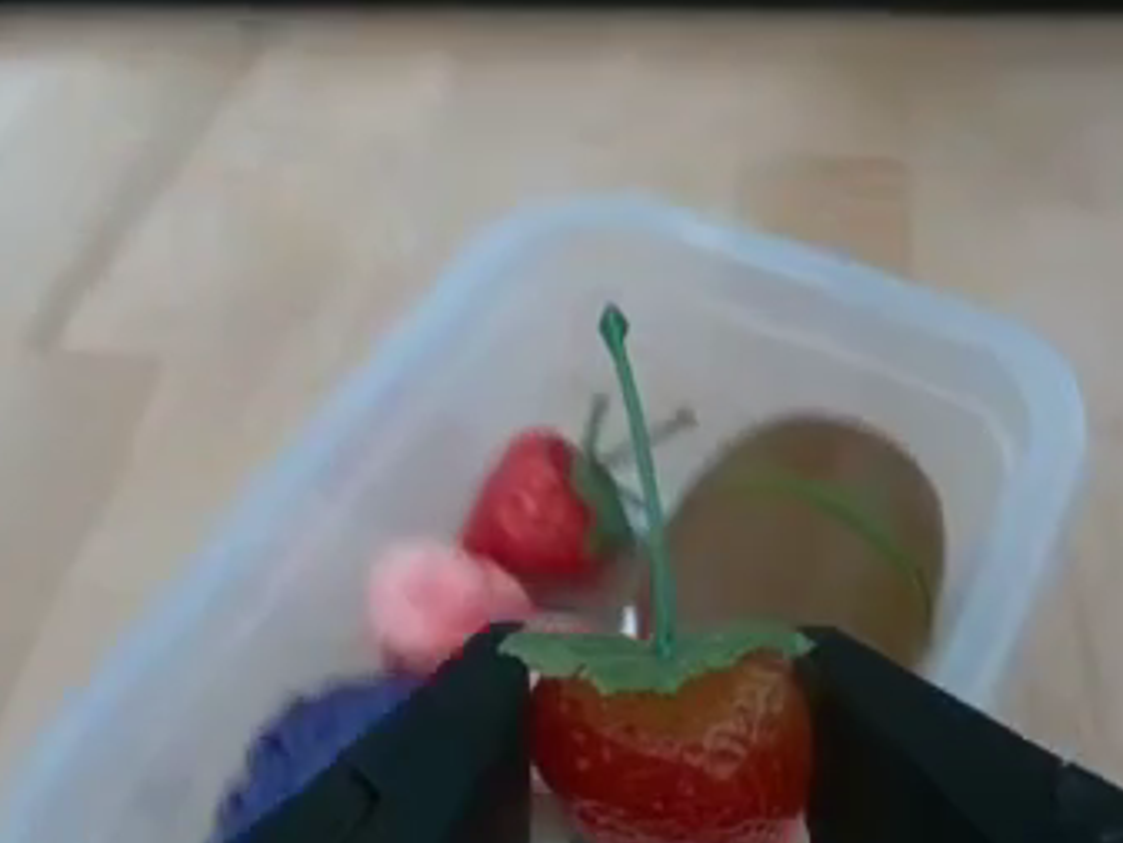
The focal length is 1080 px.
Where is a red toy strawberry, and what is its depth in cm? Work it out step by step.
Location: (671, 714)
Edge pixels: (555, 789), (810, 740)
Apparent span = √((810 − 555)² + (789 − 740)²) = 260 px
Actual span ≈ 2.3 cm
Distance = focal length × actual span ÷ apparent span = 1080 × 2.3 ÷ 260 = 9.6 cm
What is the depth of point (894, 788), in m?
0.080
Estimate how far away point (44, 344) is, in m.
0.294
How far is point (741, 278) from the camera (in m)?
0.214
